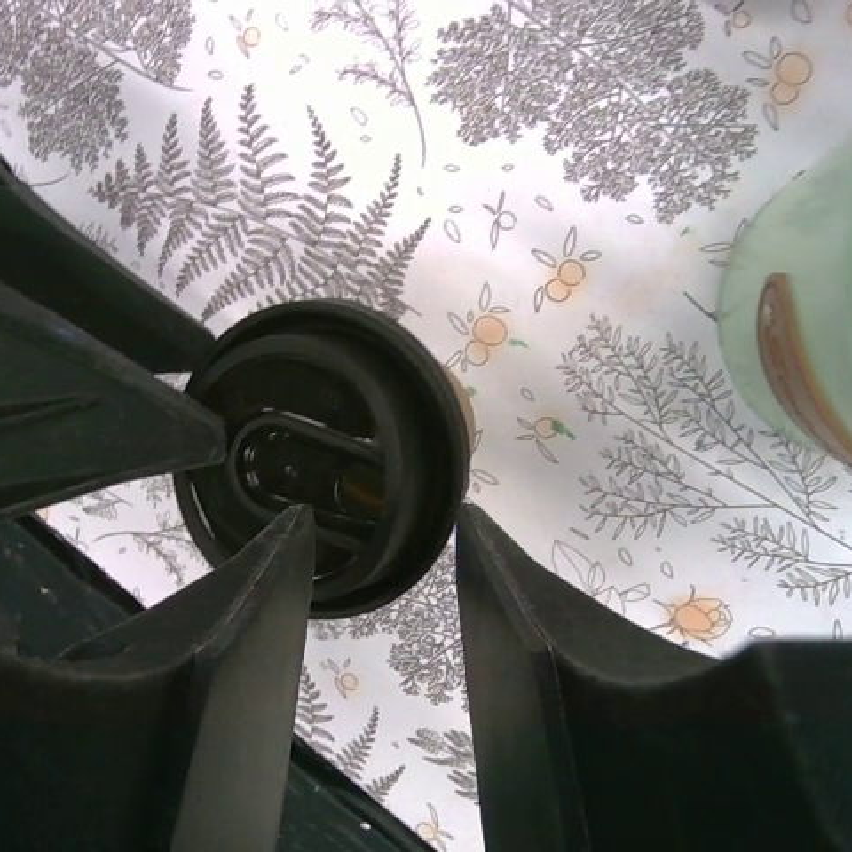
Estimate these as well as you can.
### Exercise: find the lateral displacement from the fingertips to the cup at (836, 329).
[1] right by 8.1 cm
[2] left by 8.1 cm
[1]

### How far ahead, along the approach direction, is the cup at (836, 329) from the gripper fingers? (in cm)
1.3 cm

